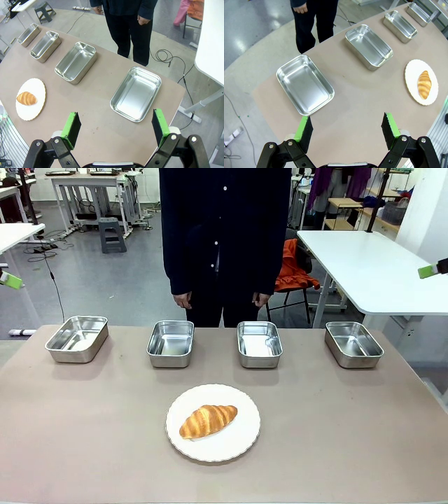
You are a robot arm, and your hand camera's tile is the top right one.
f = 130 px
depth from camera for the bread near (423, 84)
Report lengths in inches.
The bread near (423, 84) sits about 17.9 inches away.
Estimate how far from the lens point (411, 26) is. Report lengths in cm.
54.8 centimetres or so.
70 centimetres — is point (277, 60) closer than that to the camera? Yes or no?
no
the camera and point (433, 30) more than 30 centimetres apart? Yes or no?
yes
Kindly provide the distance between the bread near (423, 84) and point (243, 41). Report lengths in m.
Just about 2.121 metres.
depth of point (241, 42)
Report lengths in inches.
Somewhere near 56.6 inches.
